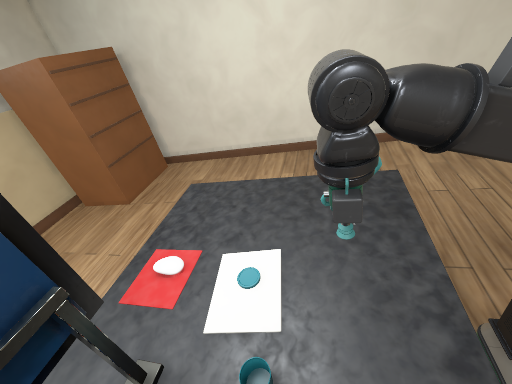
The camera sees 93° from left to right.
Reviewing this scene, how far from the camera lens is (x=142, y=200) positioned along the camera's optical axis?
2872 mm

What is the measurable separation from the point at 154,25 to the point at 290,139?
197.0cm

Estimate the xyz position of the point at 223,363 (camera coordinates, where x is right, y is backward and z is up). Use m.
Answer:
(-0.074, -0.554, -0.391)

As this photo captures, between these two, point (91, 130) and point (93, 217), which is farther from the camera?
point (93, 217)

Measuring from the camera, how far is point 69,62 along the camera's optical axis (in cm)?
227.3

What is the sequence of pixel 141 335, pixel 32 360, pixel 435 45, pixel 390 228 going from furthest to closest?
pixel 435 45 → pixel 390 228 → pixel 141 335 → pixel 32 360

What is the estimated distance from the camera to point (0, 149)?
96.04 inches

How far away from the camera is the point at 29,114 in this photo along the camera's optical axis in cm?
240.1

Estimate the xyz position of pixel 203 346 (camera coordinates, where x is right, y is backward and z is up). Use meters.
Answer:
(-0.128, -0.595, -0.378)

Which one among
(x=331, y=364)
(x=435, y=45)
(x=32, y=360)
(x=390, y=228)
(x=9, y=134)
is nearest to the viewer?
(x=32, y=360)

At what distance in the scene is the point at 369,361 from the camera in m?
0.50

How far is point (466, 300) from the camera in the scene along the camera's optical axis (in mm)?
1234

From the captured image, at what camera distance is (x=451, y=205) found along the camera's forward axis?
177.6 centimetres

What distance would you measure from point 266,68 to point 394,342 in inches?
107.01

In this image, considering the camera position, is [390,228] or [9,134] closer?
[390,228]

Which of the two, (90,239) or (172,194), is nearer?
(90,239)

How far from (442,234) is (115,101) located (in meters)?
3.30

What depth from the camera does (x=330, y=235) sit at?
0.80 meters

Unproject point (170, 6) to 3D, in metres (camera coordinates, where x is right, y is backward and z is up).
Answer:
(-0.884, -2.515, 1.918)

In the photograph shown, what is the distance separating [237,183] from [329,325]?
0.78m

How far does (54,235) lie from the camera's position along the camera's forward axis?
8.678 feet

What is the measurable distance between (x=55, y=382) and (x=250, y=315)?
1.656 feet

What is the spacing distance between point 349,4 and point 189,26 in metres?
1.60
